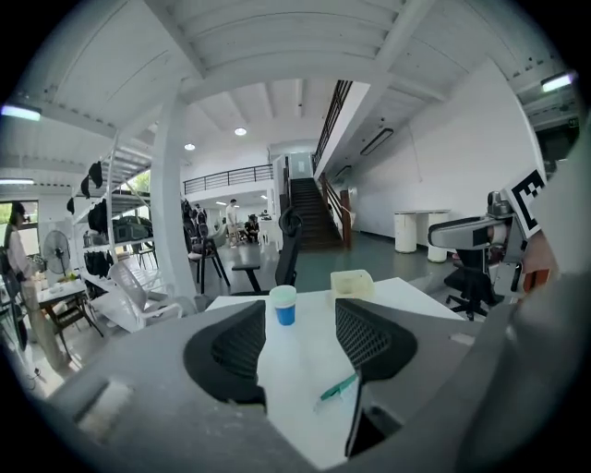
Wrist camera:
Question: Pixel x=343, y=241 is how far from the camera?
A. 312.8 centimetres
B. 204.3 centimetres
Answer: A

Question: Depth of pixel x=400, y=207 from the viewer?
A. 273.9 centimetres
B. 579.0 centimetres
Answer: A

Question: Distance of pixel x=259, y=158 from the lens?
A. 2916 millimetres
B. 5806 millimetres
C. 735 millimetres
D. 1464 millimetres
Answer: B

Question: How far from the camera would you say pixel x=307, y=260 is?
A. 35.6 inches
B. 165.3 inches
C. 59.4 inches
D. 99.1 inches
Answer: D

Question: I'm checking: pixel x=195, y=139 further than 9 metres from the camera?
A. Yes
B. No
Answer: B

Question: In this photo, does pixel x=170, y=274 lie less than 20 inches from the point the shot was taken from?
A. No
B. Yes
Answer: A

